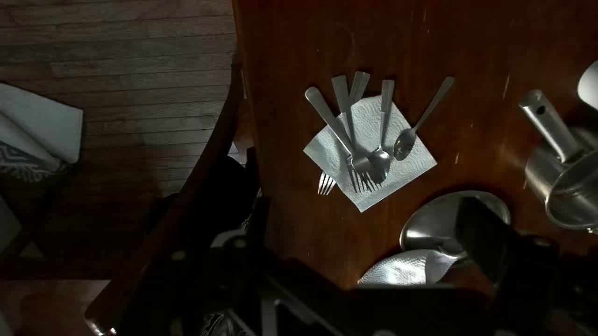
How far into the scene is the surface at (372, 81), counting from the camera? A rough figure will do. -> 46 centimeters
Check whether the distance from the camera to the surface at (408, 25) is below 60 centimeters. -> yes
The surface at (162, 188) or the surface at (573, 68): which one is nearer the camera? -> the surface at (573, 68)
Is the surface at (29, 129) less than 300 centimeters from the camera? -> yes
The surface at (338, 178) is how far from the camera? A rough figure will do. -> 53 centimeters
